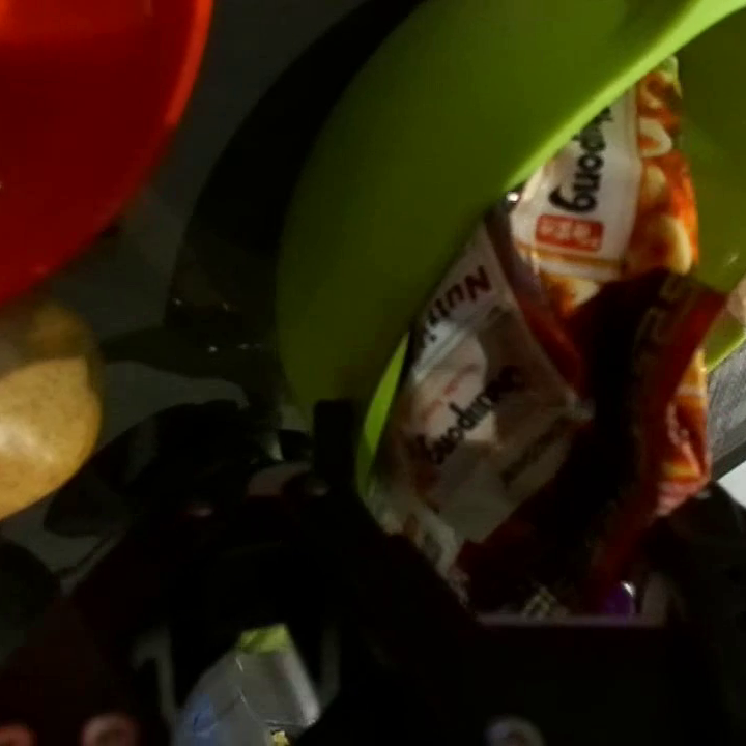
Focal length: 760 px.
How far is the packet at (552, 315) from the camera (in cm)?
12.3
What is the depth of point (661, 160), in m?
0.13
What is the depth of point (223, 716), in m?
0.33
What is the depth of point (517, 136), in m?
0.13
